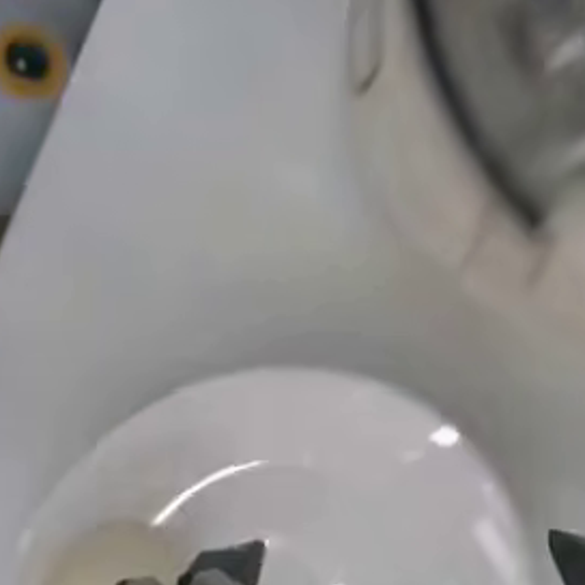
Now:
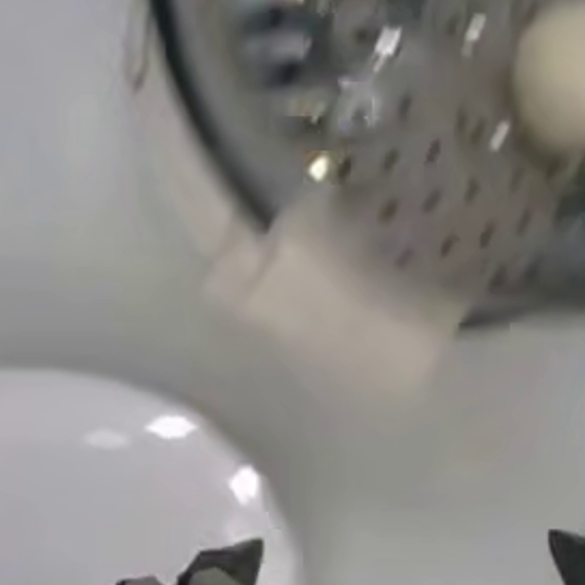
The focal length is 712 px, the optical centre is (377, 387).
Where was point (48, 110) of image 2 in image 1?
[273, 123]
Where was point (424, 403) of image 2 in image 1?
out of view
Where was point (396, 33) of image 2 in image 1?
out of view
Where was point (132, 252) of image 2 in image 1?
[354, 251]
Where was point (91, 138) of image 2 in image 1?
[312, 145]
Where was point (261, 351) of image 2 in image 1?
[478, 338]
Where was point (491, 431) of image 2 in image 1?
out of view
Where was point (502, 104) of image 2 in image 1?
out of view
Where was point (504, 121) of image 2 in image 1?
out of view
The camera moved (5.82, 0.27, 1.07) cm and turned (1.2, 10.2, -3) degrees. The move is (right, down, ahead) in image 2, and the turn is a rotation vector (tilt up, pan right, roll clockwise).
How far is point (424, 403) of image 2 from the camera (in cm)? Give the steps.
In image 1: out of view, so can't triangulate
Depth ≈ 50.6 cm
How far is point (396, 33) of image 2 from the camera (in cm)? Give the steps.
In image 1: out of view, so can't triangulate
Depth ≈ 33.0 cm
